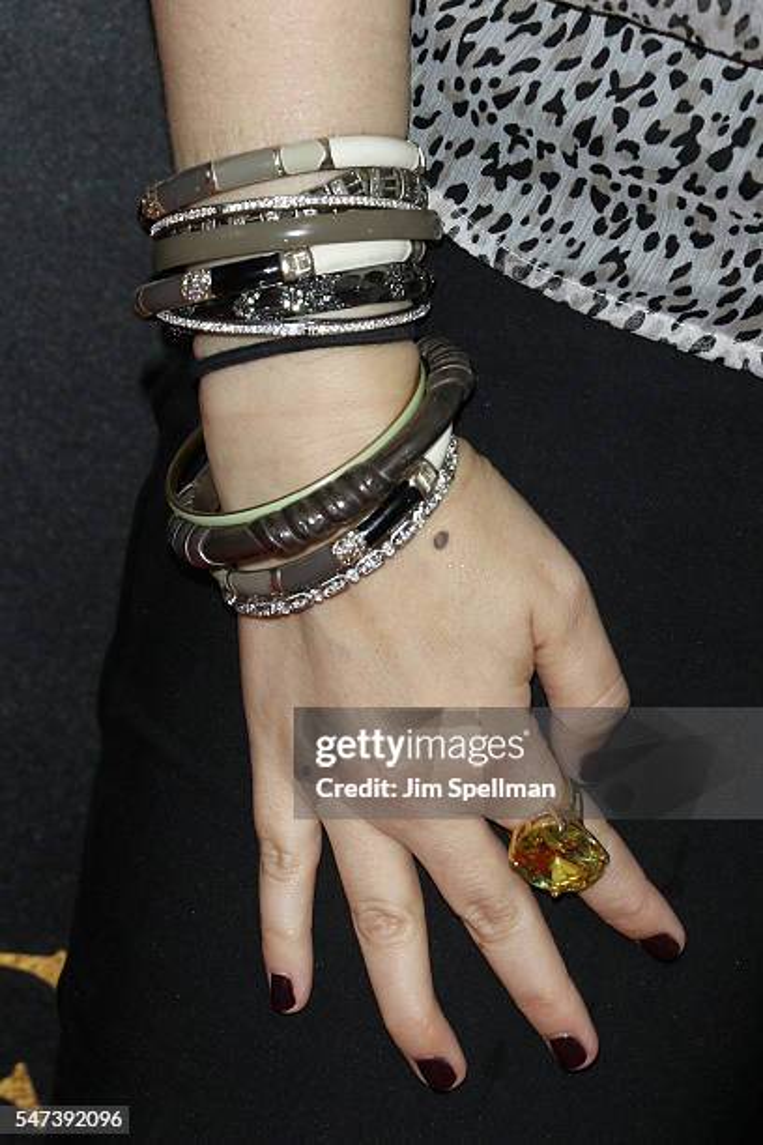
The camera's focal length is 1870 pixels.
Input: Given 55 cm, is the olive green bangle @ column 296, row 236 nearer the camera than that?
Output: yes
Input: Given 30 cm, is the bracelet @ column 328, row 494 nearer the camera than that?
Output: no
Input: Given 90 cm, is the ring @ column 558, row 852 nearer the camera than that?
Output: yes
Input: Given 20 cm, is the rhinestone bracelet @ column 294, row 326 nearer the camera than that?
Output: no
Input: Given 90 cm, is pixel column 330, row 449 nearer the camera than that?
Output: yes
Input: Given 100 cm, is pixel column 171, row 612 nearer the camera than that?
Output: yes
